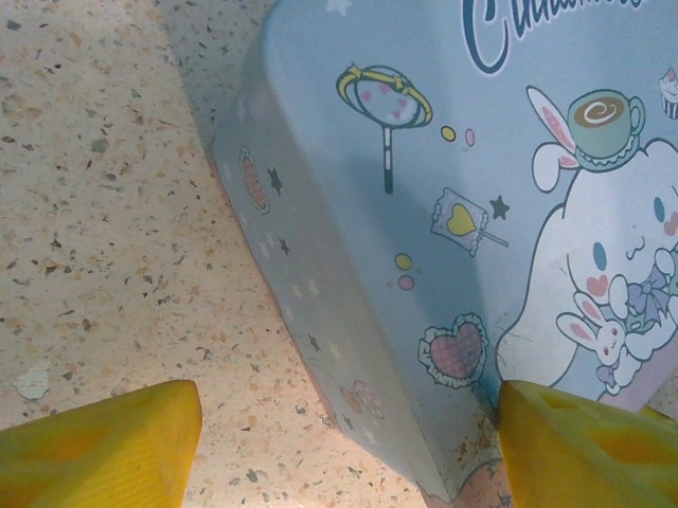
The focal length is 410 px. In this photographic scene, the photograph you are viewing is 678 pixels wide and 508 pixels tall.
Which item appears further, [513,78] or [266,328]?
[266,328]

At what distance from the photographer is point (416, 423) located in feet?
0.287

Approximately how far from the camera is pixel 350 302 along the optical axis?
8.9cm

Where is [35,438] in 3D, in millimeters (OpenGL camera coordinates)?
(-49, -30, -66)

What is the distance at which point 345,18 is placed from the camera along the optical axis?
0.078 meters

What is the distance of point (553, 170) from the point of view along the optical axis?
4.11 inches

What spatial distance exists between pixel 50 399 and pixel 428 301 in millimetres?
109

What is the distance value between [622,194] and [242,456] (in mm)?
144

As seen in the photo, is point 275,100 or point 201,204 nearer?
point 275,100

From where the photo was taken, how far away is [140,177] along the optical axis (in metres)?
0.130

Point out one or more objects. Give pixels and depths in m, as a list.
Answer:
- tin [456,213]: 0.089 m

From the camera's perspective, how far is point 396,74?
0.083 metres

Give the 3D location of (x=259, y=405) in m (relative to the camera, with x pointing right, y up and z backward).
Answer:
(-0.028, -0.053, -0.142)

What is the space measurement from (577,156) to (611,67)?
0.106 ft

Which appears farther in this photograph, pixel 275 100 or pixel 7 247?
pixel 7 247

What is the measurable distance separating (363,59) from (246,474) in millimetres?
132

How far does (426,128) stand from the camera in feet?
0.284

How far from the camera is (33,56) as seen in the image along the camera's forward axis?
0.390 feet
